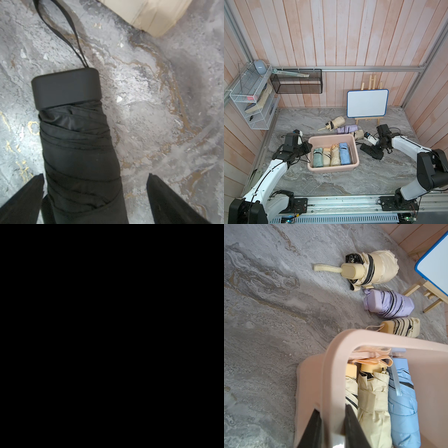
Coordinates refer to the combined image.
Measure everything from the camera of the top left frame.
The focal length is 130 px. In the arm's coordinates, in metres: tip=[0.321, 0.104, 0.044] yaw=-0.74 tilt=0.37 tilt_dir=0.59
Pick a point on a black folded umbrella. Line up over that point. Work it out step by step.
Black folded umbrella: pixel (72, 116)
Spot straight below the gripper: (94, 159)
Offset right in the image: about -0.019 m
Offset up in the image: about 0.046 m
Image right, in the arm's axes = (cos(yaw), sin(yaw)) = (cos(-0.74), sin(-0.74)) = (0.738, -0.674)
Image up, in the arm's axes = (-sin(yaw), cos(yaw)) = (0.674, 0.738)
Move = offset right * image right + offset up * image up = -0.019 * (0.738, -0.674) + 0.046 * (0.674, 0.738) = (0.017, 0.047) m
Target = tip + move = (0.321, 0.104) + (0.017, 0.047) = (0.338, 0.151) m
Distance to move = sqrt(0.017^2 + 0.047^2) = 0.050 m
Lined up already (within 0.02 m)? 0.050 >= 0.02, so no
